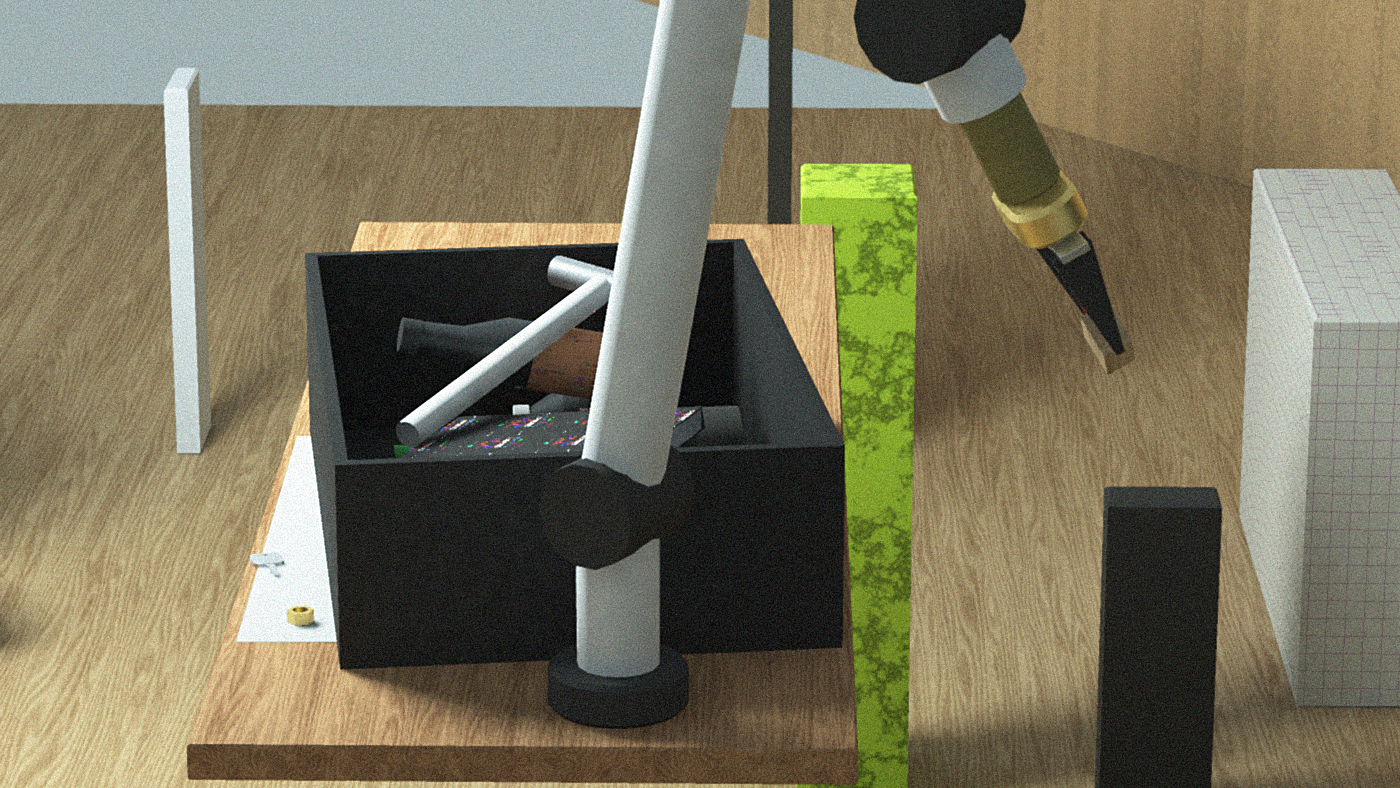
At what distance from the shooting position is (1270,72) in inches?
300.61

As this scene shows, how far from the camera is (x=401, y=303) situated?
157.60 inches

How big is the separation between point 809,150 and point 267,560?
4.333m

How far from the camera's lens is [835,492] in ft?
11.416

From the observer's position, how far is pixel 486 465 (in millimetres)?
3437

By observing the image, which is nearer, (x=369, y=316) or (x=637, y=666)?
(x=637, y=666)

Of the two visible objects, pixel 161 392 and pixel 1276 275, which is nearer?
pixel 1276 275

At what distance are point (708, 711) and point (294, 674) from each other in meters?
0.333

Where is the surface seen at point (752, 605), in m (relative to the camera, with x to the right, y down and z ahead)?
(0.042, 0.168, 3.500)

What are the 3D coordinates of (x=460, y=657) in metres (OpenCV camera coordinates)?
(-0.189, 0.208, 3.483)

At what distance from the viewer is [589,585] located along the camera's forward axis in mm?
3350

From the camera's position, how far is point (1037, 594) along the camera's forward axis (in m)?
5.782

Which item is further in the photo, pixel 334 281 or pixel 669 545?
pixel 334 281

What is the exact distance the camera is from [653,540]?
3.347 meters

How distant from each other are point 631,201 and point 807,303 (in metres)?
1.202

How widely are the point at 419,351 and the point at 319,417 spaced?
167 mm

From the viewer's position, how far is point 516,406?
395.7 cm

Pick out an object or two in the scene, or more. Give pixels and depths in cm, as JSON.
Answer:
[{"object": "nut", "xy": [300, 615], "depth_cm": 356.2}, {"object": "key", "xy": [268, 561], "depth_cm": 369.9}]
